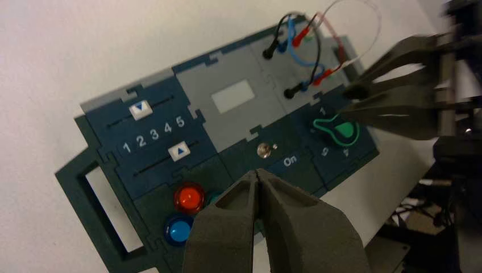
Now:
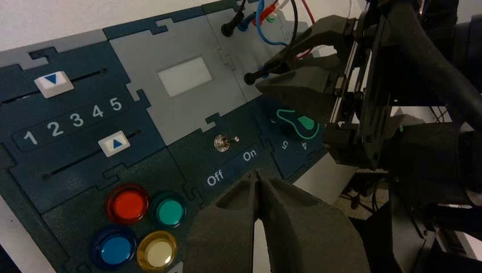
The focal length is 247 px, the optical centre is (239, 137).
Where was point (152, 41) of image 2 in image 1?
[207, 71]
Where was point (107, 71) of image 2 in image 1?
[174, 98]
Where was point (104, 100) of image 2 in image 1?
[172, 119]
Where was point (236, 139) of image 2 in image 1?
[274, 146]
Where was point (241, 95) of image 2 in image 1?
[281, 109]
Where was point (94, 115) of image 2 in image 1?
[165, 130]
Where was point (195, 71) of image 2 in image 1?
[241, 91]
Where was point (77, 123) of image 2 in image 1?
[154, 136]
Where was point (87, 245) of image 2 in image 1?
[161, 226]
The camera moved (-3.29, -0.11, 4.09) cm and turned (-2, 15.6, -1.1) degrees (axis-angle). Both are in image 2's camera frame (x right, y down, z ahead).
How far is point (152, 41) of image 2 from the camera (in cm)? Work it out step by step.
Same point in image 1: (207, 71)
Lens distortion: small
Without the rotation = (207, 71) rotated by (2, -15.6, 1.1) degrees = (135, 55)
Parallax in x = 135 − 152 = -17 px
Pixels from centre = 135 − 239 = -104 px
Depth = (focal length × move right − pixels from centre × move ahead) / parallax = (247 × (-3.29) − (-104) × 4.09) / (-17) = (-812.63 − (-425.36)) / (-17) = -387.27 / (-17) = 22.8 cm
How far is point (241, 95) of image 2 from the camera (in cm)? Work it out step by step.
Same point in image 1: (281, 109)
Lens distortion: small
Without the rotation = (281, 109) rotated by (2, -15.6, 1.1) degrees = (214, 101)
Parallax in x = 214 − 241 = -27 px
Pixels from centre = 214 − 239 = -25 px
Depth = (focal length × move right − pixels from centre × move ahead) / parallax = (247 × (-3.29) − (-25) × 4.09) / (-27) = (-812.63 − (-102.25)) / (-27) = -710.38 / (-27) = 26.3 cm
